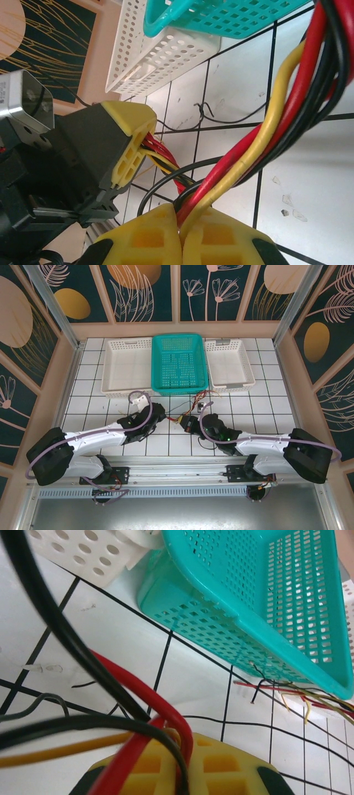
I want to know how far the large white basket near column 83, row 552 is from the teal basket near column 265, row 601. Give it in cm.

28.5

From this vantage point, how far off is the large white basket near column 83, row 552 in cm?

15.1

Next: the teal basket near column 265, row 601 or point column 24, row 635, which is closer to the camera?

point column 24, row 635

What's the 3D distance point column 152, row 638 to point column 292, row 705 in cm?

27.7

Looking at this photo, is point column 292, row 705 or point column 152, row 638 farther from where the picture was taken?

point column 292, row 705

